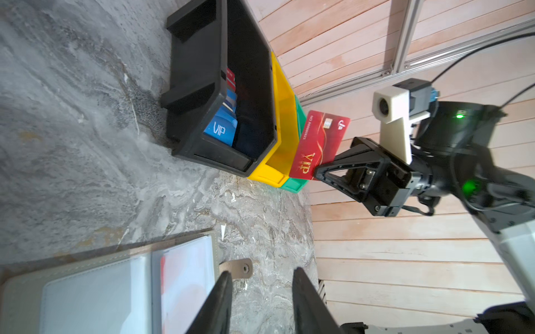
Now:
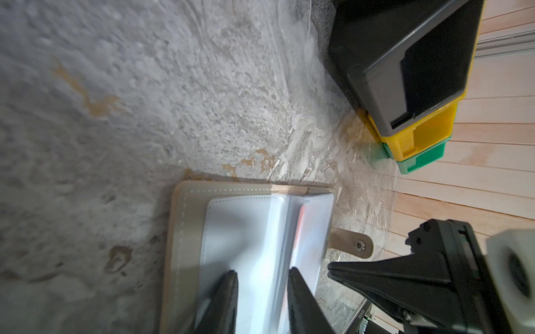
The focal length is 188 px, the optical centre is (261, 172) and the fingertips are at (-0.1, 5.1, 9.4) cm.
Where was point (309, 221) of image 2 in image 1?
[174, 267]
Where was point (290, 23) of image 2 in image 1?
[113, 133]
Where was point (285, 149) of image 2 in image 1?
[134, 218]
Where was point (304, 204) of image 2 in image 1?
[164, 255]
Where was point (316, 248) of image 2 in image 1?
[197, 286]
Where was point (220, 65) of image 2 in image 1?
[34, 184]
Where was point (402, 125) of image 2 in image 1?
[250, 167]
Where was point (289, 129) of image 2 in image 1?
[135, 202]
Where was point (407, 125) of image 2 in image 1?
[255, 166]
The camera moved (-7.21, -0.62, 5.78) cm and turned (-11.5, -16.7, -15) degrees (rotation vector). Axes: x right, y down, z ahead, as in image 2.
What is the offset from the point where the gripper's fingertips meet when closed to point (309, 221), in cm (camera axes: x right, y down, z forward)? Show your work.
Same point in image 1: (174, 267)
Lens distortion: small
With the camera's turn undone = (174, 267) rotated by (11.5, 16.7, 15) degrees = (224, 203)
Parallax in x = 224 - 309 = -85 px
Pixels from centre = 224 - 261 = -37 px
Depth = (focal length * move right - pixels from centre * move ahead) / parallax = (188 * (-7.21) - (-37) * 5.78) / (-85) = (-1355.48 - (-213.86)) / (-85) = -1141.62 / (-85) = 13.4 cm
Right of the camera ~ 3.4 cm
Down from the camera ~ 3.3 cm
From the fingertips = (right, down, depth) - fingertips = (3.4, 3.3, 13.4) - (-0.1, 5.1, 9.4) = (3.5, -1.8, 4.0) cm
If I closed now, would that point be between the fingertips? no
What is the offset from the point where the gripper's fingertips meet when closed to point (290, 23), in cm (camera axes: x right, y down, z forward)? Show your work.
Same point in image 1: (113, 133)
Lens distortion: small
With the camera's turn undone = (113, 133) rotated by (11.5, 16.7, 15) degrees = (197, 73)
Parallax in x = 197 - 290 = -93 px
Pixels from centre = 197 - 261 = -64 px
Depth = (focal length * move right - pixels from centre * move ahead) / parallax = (188 * (-7.21) - (-64) * 5.78) / (-93) = (-1355.48 - (-369.92)) / (-93) = -985.56 / (-93) = 10.6 cm
Right of the camera ~ 1.6 cm
Down from the camera ~ -7.9 cm
From the fingertips = (right, down, depth) - fingertips = (1.6, -7.9, 10.6) - (-0.1, 5.1, 9.4) = (1.7, -13.0, 1.2) cm
If I closed now, would that point be between the fingertips? no
